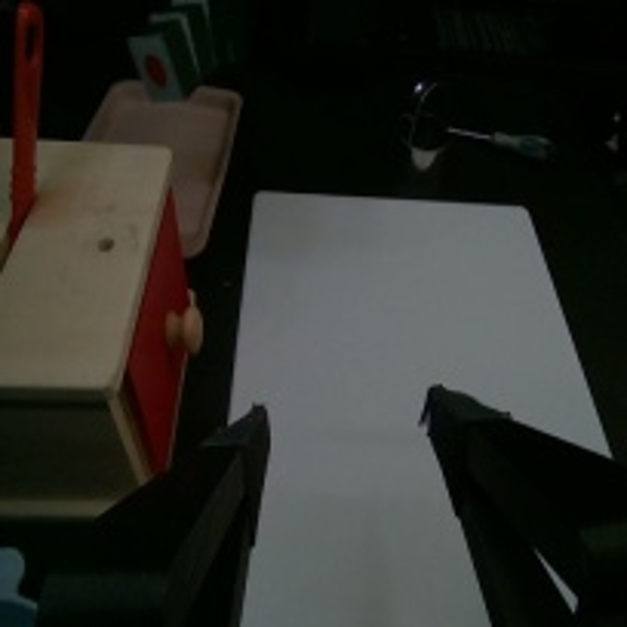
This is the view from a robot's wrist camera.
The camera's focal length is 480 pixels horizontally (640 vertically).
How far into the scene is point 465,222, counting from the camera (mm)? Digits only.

417

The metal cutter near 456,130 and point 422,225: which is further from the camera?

metal cutter near 456,130

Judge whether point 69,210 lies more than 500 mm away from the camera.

No.

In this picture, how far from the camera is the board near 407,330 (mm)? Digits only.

352

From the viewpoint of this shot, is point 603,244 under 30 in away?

Yes.

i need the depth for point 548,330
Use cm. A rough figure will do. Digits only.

35

